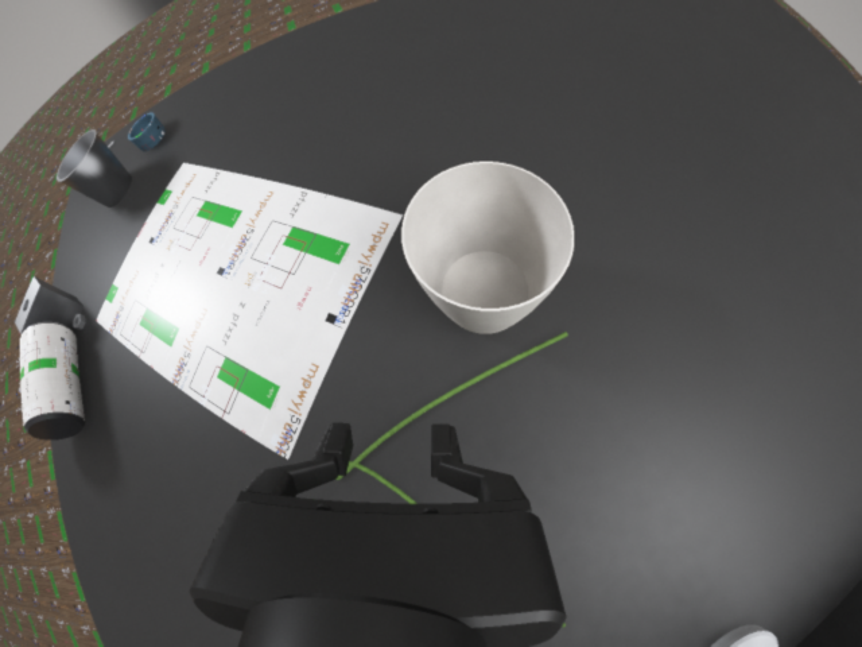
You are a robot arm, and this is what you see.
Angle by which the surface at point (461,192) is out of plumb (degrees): 6°
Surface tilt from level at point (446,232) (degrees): 81°
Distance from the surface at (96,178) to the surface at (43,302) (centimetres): 15.9 centimetres
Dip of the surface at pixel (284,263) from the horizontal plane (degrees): 0°
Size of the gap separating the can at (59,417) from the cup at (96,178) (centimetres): 16.6 centimetres
